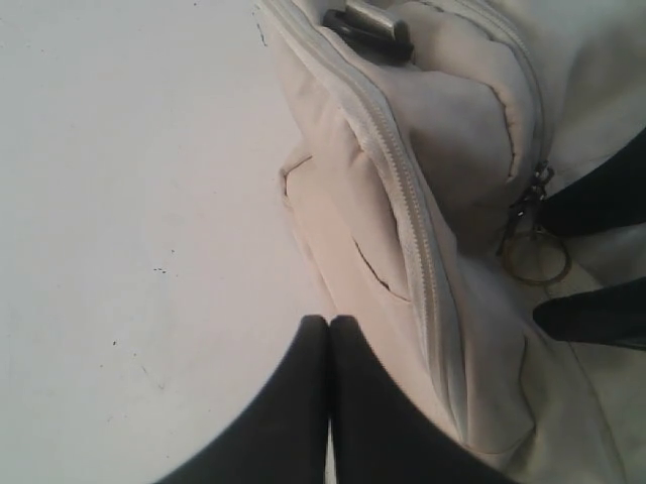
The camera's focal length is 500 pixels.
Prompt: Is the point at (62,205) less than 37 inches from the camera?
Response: yep

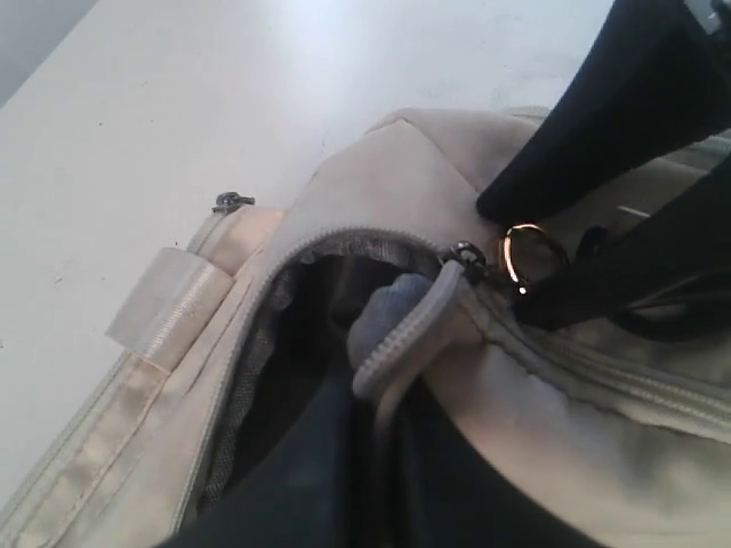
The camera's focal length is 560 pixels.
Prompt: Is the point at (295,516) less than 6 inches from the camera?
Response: yep

